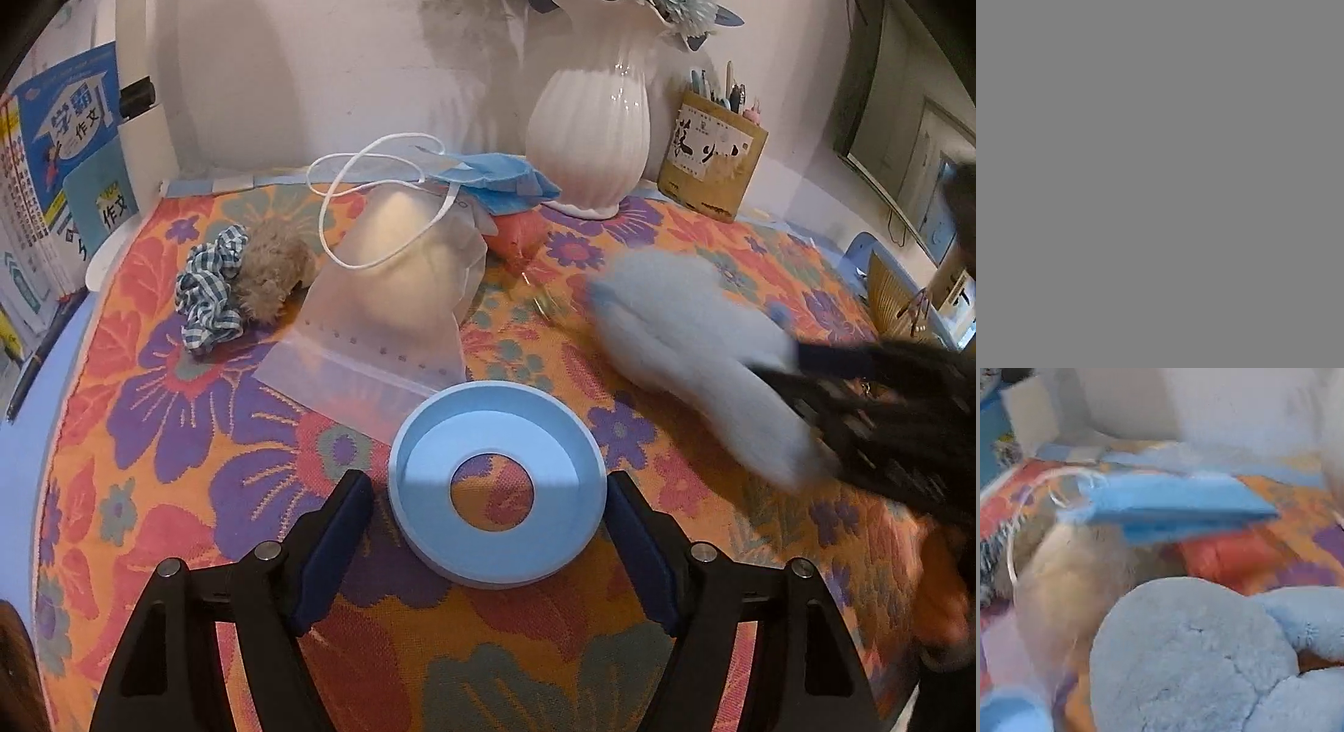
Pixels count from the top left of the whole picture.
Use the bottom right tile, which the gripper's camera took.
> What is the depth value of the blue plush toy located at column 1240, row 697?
It's roughly 11.1 centimeters from the lens.
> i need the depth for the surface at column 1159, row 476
It's 20.7 centimeters away.
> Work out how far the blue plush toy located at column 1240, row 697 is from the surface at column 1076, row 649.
Around 11.2 centimeters.
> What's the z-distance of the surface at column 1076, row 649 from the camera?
Maybe 20.3 centimeters.
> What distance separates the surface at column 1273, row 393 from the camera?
33.2 centimeters, roughly.
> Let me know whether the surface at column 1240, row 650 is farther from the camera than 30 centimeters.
no
